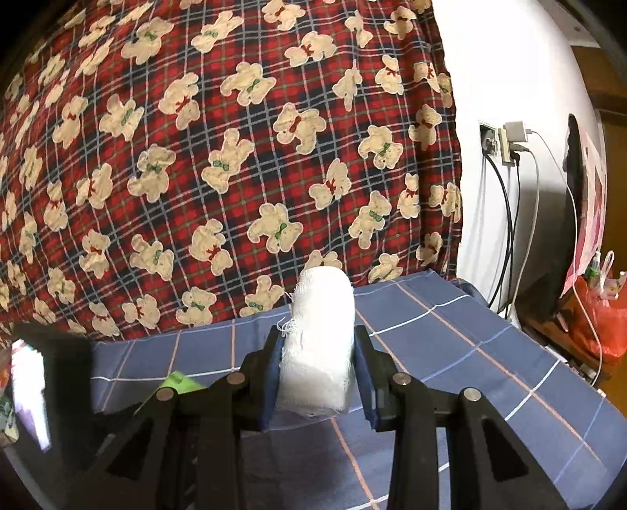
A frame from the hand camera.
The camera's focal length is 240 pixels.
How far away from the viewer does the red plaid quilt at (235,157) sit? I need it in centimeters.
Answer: 27.8 centimeters or so.
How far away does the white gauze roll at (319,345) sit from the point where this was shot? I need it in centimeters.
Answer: It's roughly 10.2 centimeters from the lens.
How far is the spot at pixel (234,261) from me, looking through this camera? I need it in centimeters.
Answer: I'd estimate 33.0 centimeters.
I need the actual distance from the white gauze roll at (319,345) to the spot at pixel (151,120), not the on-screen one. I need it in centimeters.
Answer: About 33.2 centimeters, straight-line.
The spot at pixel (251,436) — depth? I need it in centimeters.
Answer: I'd estimate 17.1 centimeters.
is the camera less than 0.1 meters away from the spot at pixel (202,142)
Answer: No
